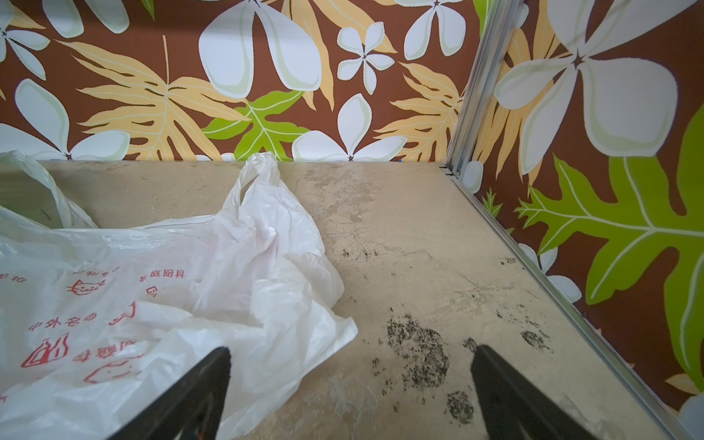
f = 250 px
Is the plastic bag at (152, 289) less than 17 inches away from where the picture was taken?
yes
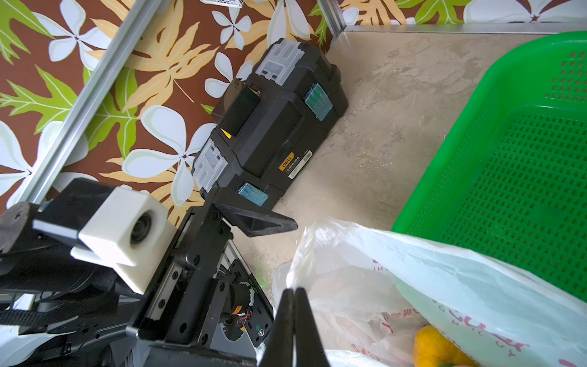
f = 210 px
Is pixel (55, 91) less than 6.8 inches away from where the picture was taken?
no
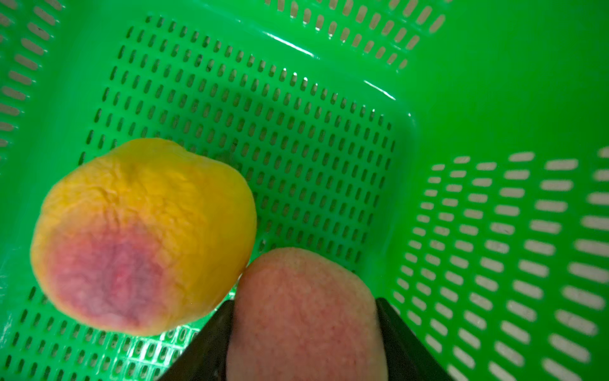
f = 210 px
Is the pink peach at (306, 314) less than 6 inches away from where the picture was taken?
yes
